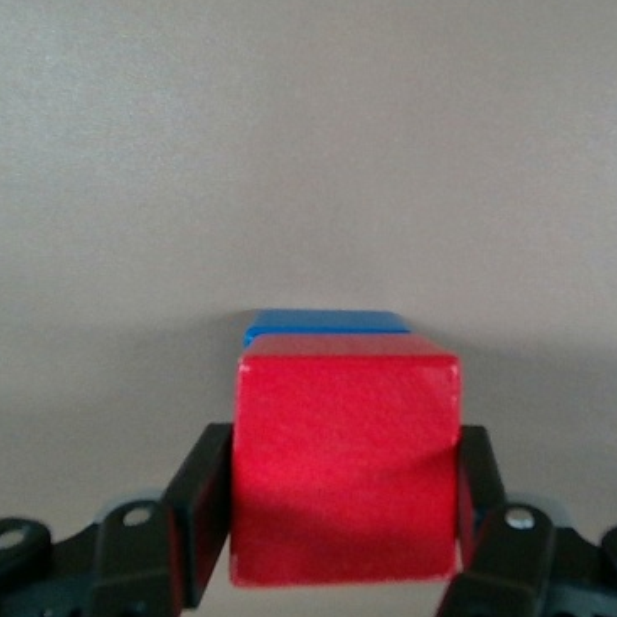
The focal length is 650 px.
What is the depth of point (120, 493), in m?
0.227
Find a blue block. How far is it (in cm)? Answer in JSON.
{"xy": [272, 322], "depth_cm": 20.7}
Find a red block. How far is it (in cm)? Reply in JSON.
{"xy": [346, 417], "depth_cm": 14.0}
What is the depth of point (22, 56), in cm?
22.3
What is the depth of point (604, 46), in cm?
24.8
